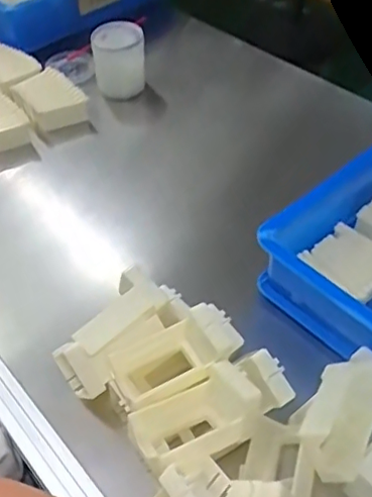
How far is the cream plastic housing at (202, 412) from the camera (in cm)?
47.6
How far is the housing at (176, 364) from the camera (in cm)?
53.3
